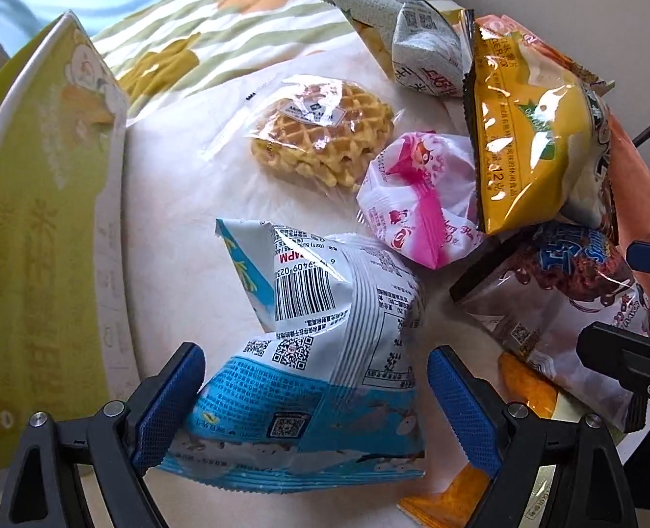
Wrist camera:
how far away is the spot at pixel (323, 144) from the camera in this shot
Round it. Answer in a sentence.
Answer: As far as I can tell, the spot at pixel (323, 144) is 0.17 m from the camera.
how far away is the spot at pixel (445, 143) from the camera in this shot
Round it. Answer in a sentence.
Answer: As far as I can tell, the spot at pixel (445, 143) is 0.13 m from the camera.
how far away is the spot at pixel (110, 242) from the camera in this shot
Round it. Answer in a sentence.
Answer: As far as I can tell, the spot at pixel (110, 242) is 0.16 m from the camera.
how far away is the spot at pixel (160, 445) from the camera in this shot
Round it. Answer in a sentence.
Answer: As far as I can tell, the spot at pixel (160, 445) is 0.06 m from the camera.
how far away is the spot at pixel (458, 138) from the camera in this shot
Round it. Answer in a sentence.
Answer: As far as I can tell, the spot at pixel (458, 138) is 0.13 m from the camera.
